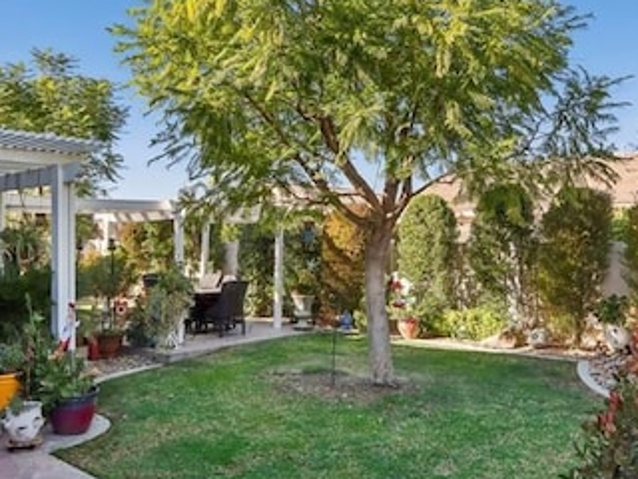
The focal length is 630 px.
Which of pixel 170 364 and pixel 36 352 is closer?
pixel 36 352

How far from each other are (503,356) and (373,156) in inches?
210

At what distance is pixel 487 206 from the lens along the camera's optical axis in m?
8.11

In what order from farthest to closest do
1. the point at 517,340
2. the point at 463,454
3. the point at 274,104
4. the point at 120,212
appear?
1. the point at 120,212
2. the point at 517,340
3. the point at 274,104
4. the point at 463,454

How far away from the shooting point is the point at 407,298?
13034 millimetres

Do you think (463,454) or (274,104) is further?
(274,104)

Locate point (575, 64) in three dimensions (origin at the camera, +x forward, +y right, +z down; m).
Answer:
(7.66, 3.08, -2.09)

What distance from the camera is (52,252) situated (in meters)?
7.32

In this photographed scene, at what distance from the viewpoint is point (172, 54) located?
269 inches

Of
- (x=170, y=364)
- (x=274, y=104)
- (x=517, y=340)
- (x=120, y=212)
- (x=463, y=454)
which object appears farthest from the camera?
(x=120, y=212)

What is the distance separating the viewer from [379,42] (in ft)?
21.2

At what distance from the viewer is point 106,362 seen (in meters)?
10.0

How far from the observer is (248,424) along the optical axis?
6424 millimetres

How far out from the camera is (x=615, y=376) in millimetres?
3263

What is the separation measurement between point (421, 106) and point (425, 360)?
4817 mm

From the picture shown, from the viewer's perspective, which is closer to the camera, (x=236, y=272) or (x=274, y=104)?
(x=274, y=104)

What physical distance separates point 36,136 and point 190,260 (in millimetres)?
9458

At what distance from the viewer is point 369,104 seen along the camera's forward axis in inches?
238

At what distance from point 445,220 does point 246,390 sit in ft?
20.9

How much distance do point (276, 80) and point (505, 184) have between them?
331 cm

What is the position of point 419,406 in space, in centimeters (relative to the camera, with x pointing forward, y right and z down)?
(714, 116, 192)

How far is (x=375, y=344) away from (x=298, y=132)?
2.90m

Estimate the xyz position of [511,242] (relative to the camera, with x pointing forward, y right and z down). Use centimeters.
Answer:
(1178, 361, 7)
